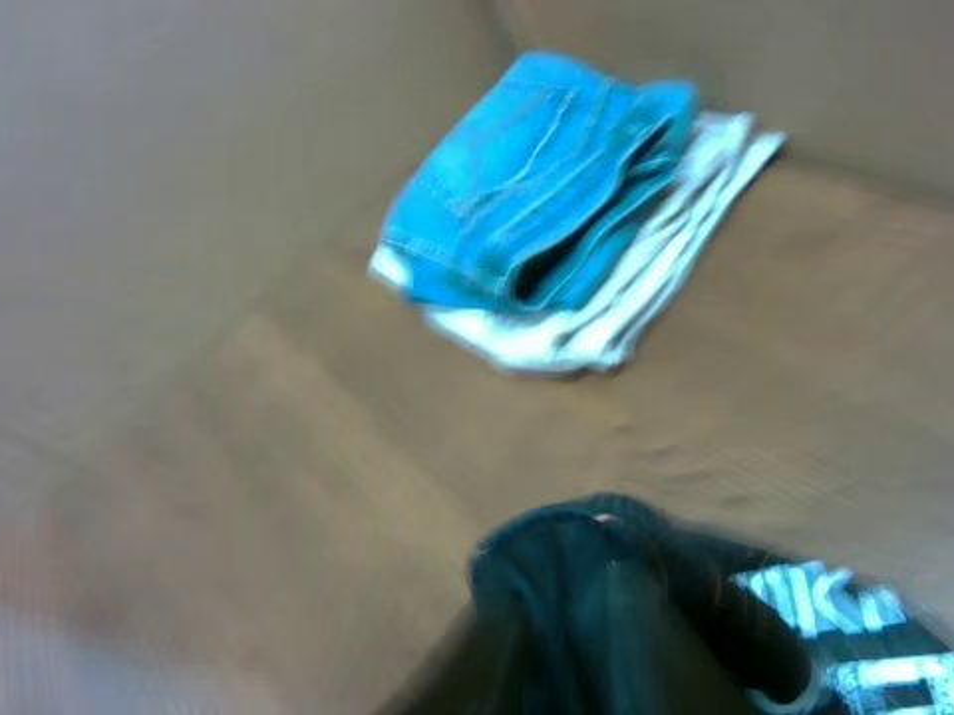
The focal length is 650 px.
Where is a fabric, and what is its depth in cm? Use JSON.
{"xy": [644, 616], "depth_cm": 7.2}
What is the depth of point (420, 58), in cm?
71.9
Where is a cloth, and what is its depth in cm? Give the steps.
Position in the image: (525, 199)
Opposite edges: (450, 305), (616, 79)
Apparent size = √((616 - 450)² + (305 - 79)²) = 280 px
Actual size ≈ 22.1 cm
Depth = focal length · actual size / apparent size = 650 · 22.1 / 280 = 51.3 cm
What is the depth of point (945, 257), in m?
0.417
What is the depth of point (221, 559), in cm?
50.4
